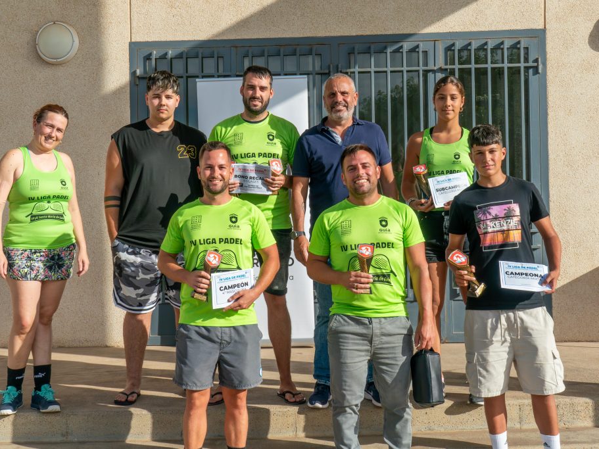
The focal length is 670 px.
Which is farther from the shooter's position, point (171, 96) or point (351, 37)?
point (351, 37)

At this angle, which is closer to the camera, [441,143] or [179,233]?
[179,233]

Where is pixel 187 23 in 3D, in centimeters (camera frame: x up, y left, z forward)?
(190, 106, 628)

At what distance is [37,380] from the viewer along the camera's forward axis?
423 cm

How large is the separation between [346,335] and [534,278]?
40.9 inches

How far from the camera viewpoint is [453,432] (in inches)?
168

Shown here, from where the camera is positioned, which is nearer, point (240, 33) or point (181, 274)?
point (181, 274)

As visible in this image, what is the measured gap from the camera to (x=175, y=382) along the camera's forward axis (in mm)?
3504

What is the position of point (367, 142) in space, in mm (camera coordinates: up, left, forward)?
(510, -428, 4164)

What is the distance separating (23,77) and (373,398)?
4.50 m

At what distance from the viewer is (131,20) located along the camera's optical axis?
629 cm

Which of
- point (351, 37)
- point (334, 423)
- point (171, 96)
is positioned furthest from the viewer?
point (351, 37)

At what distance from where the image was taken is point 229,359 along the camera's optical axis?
3.53 meters

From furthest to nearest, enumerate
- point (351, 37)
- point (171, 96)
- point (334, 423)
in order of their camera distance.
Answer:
point (351, 37), point (171, 96), point (334, 423)

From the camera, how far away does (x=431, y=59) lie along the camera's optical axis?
20.6 ft

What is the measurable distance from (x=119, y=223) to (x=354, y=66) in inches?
118

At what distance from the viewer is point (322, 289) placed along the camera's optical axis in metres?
4.22

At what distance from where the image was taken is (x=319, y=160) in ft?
13.6

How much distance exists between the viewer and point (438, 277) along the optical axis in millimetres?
4449

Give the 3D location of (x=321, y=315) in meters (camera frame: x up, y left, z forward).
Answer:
(-0.57, -0.14, 4.20)

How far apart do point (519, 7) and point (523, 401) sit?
379cm

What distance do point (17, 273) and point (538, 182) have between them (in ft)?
15.1

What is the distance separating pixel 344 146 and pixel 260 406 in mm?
1728
